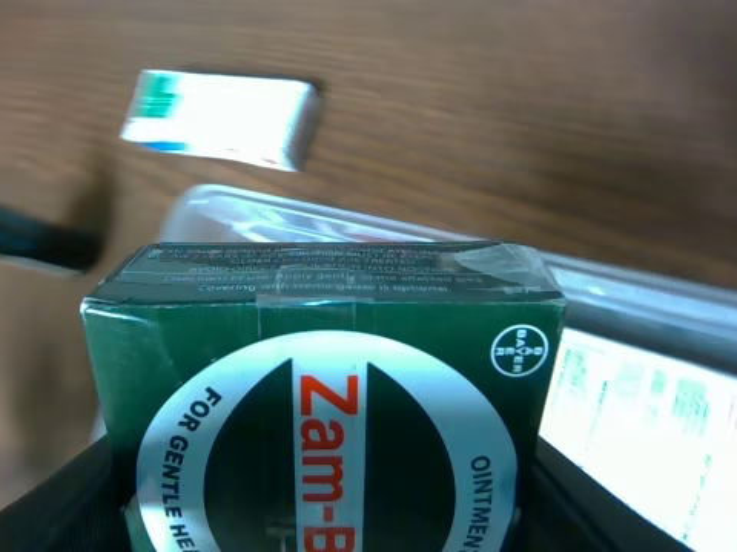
[request] Now determine: the surface at (373, 141) or the surface at (157, 336), which is farther from the camera? Use a full sentence.
[reply] Of the surface at (373, 141) and the surface at (157, 336), the one farther from the camera is the surface at (373, 141).
[request] Compare the surface at (338, 54) with the surface at (521, 312): which one is closer to the camera? Use a full sentence.
[reply] Of the surface at (338, 54) and the surface at (521, 312), the lower depth value goes to the surface at (521, 312).
[request] At what distance from the camera does the surface at (550, 368) appear? Use inches. Use a full sentence.
[reply] Seen from the camera, the surface at (550, 368) lies at a depth of 2.7 inches.
[request] If I'm looking through this camera, how far away is the surface at (367, 124)? Use inches. Use a full sentence.
[reply] The surface at (367, 124) lies at roughly 12.1 inches from the camera.
